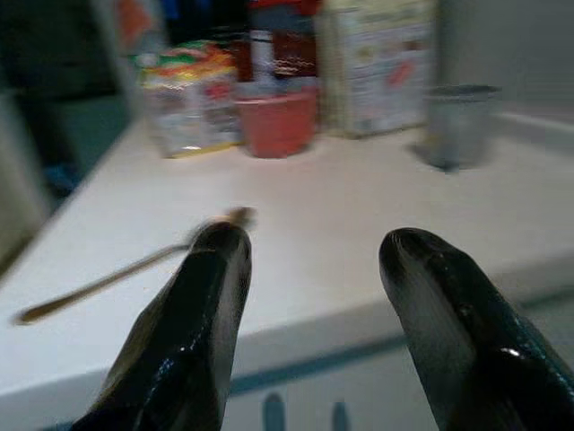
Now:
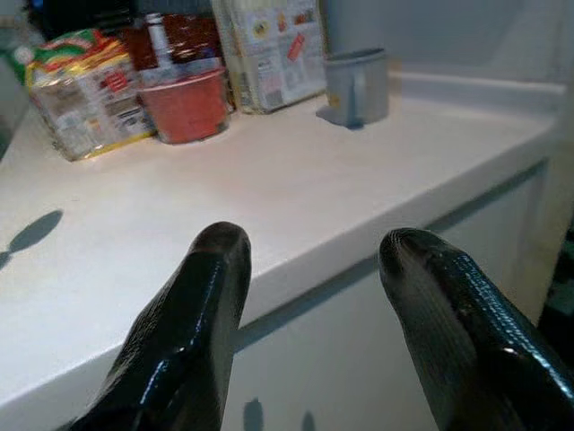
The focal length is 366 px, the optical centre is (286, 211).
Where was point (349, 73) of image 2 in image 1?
[449, 110]
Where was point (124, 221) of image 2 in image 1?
[187, 227]
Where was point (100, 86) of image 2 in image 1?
[204, 94]
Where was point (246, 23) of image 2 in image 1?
[351, 46]
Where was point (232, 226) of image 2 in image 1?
on the gripper
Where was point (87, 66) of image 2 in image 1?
[196, 75]
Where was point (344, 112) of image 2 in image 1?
[438, 152]
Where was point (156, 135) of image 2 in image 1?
[244, 145]
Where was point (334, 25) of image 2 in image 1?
[447, 55]
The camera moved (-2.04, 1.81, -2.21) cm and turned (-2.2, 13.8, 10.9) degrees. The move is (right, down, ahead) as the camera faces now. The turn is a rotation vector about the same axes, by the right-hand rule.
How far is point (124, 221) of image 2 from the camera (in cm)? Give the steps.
In image 1: (187, 227)
Lens distortion: small
Without the rotation = (187, 227) rotated by (2.2, -13.8, -10.9) degrees = (89, 243)
Parallax in x = 89 − 124 = -35 px
Pixels from centre = 89 − 286 = -197 px
Depth = (focal length × move right − pixels from centre × move ahead) / parallax = (366 × (-2.04) − (-197) × (-2.21)) / (-35) = (-746.64 − 435.37) / (-35) = -1182.01 / (-35) = 33.8 cm
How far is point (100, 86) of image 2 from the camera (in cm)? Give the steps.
In image 1: (204, 94)
Lens distortion: small
Without the rotation = (204, 94) rotated by (2.2, -13.8, -10.9) degrees = (77, 95)
Parallax in x = 77 − 100 = -23 px
Pixels from centre = 77 − 286 = -209 px
Depth = (focal length × move right − pixels from centre × move ahead) / parallax = (366 × (-2.04) − (-209) × (-2.21)) / (-23) = (-746.64 − 461.89) / (-23) = -1208.53 / (-23) = 52.5 cm
